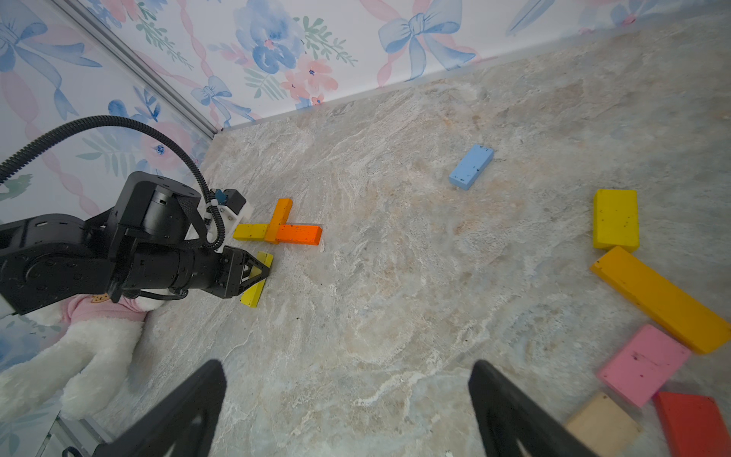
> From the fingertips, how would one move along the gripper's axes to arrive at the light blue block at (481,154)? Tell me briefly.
I'd say 0.185 metres right, 0.013 metres up and 0.310 metres forward.
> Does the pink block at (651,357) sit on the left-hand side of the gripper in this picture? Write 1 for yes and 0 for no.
0
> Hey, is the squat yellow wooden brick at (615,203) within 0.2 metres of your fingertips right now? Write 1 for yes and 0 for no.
0
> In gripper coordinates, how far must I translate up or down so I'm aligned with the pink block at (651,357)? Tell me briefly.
The gripper should go 0.102 metres down.
